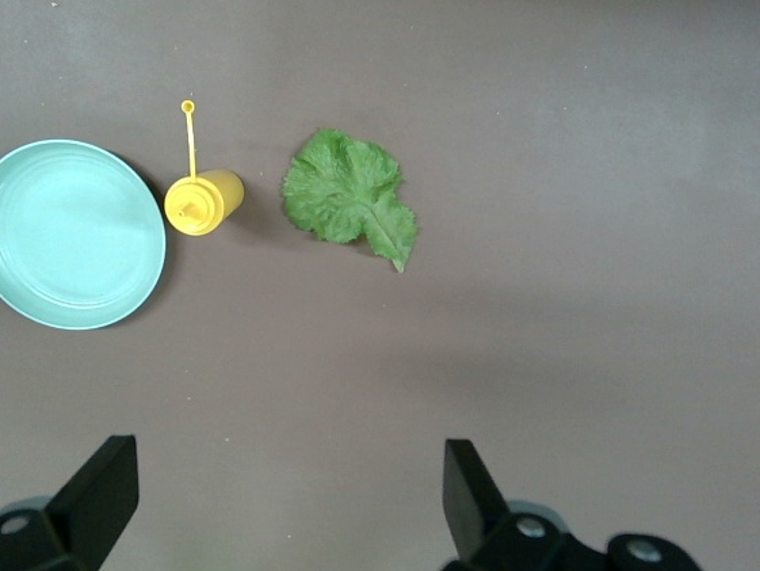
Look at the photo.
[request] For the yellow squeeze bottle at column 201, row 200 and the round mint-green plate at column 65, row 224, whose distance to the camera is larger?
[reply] the round mint-green plate
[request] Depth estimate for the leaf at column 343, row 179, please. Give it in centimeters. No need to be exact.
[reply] 53cm
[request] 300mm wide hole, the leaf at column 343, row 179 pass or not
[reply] yes
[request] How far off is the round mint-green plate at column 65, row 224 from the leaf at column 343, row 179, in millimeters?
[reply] 297mm
